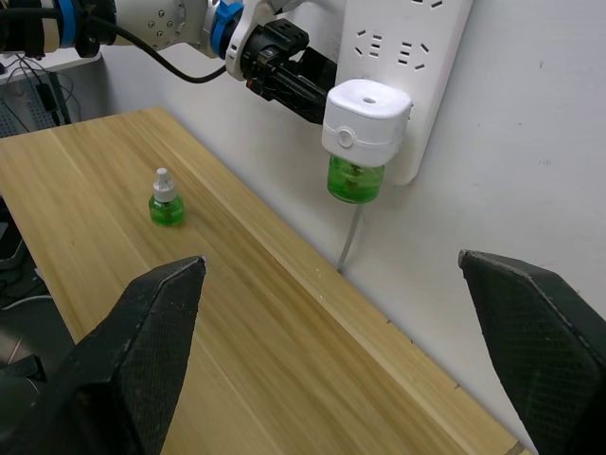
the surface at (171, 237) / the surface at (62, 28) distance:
0.282 metres
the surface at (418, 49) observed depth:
0.267 metres
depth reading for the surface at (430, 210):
0.348 metres
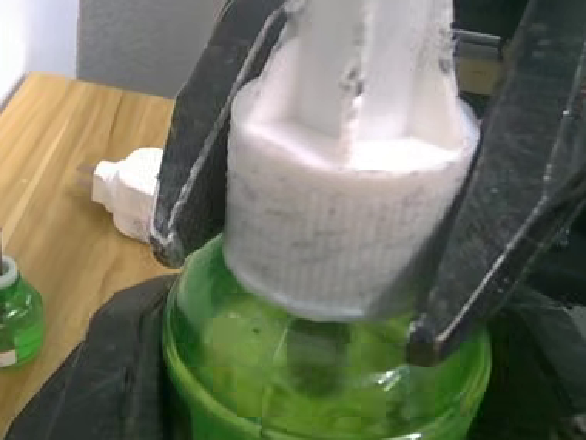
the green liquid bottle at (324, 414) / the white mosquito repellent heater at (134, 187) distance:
0.345 metres
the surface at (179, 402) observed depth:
0.069 metres
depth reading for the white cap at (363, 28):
0.054 metres
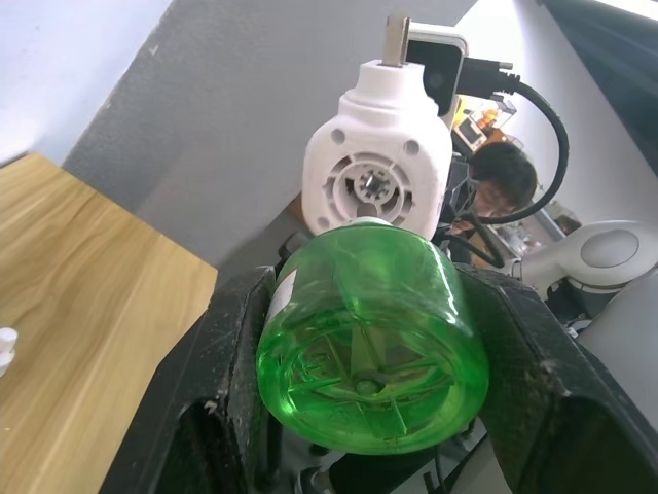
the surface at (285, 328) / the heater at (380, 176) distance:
0.084 metres
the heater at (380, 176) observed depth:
0.140 metres
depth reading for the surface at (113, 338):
0.407 metres
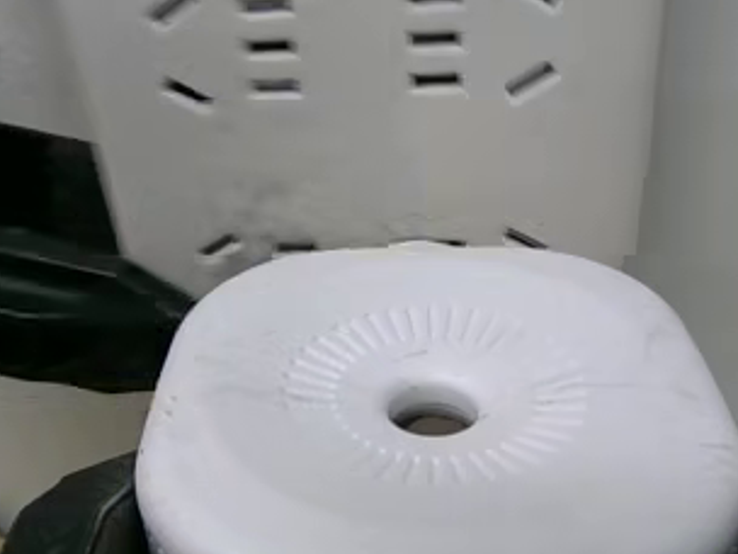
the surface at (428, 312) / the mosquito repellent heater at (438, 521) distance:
0.034 metres
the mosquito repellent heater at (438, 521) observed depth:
0.076 metres
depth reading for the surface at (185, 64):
0.130 metres
